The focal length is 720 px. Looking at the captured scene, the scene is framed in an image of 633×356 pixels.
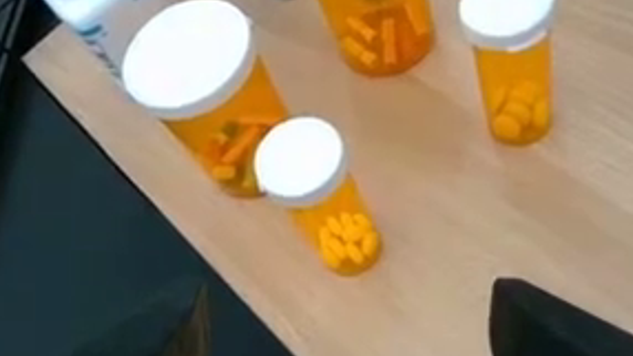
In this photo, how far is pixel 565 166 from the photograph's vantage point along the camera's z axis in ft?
0.807

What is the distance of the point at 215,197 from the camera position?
28.2cm

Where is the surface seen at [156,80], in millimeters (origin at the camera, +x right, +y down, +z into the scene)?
(-52, -32, 231)

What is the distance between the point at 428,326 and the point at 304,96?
112mm

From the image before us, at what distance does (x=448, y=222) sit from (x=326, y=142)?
2.60 inches

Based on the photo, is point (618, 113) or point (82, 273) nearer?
point (618, 113)

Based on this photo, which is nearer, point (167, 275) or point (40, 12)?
point (167, 275)

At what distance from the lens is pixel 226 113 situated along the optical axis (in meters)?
0.236

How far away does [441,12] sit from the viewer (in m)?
0.297

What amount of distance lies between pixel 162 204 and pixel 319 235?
9.0 cm

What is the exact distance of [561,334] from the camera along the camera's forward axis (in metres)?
0.085

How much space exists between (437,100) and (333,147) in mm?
85

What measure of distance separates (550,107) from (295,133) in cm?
9.3

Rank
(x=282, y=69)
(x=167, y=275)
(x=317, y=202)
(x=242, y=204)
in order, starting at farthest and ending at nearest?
(x=167, y=275) → (x=282, y=69) → (x=242, y=204) → (x=317, y=202)

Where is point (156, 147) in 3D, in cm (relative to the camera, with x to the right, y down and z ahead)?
(-6.9, -1.3, 30.5)

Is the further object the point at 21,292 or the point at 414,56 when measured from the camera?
the point at 21,292

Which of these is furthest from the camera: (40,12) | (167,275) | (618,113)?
(40,12)

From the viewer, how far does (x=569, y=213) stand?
237 millimetres

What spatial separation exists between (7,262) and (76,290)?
6.8 centimetres

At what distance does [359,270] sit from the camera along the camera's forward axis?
247 millimetres

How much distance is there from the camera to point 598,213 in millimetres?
235

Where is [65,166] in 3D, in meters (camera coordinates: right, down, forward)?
(-0.186, -0.008, 0.522)

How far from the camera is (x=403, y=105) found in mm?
279
